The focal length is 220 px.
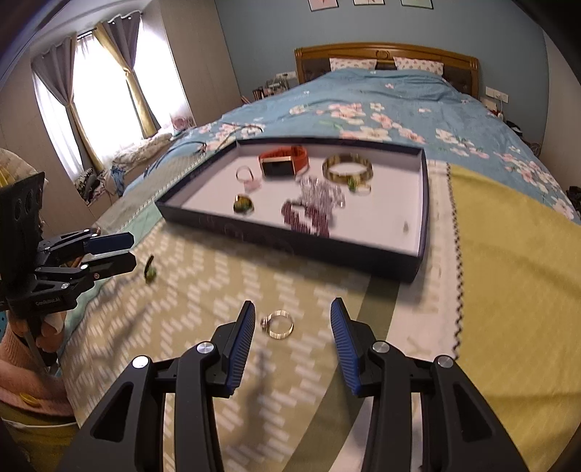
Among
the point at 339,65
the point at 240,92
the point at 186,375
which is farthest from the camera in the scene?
the point at 240,92

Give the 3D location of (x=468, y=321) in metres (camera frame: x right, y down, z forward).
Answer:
(0.122, 0.048, 0.113)

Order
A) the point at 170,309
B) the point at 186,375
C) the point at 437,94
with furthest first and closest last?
the point at 437,94, the point at 170,309, the point at 186,375

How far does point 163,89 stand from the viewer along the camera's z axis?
5.716 feet

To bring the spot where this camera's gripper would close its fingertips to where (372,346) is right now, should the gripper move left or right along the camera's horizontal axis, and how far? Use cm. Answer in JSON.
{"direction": "right", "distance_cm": 3.1}

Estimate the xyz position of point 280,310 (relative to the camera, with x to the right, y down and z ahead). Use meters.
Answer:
(-0.008, 0.041, 0.153)

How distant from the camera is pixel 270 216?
22.6 centimetres

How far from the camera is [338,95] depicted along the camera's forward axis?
799 mm

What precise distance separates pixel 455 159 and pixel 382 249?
478 millimetres

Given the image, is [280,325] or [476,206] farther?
[476,206]

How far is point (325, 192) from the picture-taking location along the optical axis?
233 millimetres

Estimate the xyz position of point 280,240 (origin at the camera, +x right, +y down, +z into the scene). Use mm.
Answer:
(-9, -9, 177)

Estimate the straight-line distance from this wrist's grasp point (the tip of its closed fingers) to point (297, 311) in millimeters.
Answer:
22

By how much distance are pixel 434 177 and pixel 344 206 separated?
0.133 m

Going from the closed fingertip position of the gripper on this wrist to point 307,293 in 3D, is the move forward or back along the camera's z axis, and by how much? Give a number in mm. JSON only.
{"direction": "forward", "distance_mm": 30}

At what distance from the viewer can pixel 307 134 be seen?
508 mm

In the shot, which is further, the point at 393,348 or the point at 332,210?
the point at 332,210

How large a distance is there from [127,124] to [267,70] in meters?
1.720

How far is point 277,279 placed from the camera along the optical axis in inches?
6.78

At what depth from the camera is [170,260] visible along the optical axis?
21.1 cm

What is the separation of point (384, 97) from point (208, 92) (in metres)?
2.118

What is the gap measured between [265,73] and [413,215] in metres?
2.808

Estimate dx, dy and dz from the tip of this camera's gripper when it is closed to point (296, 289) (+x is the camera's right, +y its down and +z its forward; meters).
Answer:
(0.002, -0.009, 0.033)

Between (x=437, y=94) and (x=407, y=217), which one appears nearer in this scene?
(x=407, y=217)

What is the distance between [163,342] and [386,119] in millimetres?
817

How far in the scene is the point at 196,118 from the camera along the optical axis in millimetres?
2018

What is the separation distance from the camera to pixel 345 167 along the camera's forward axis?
0.265m
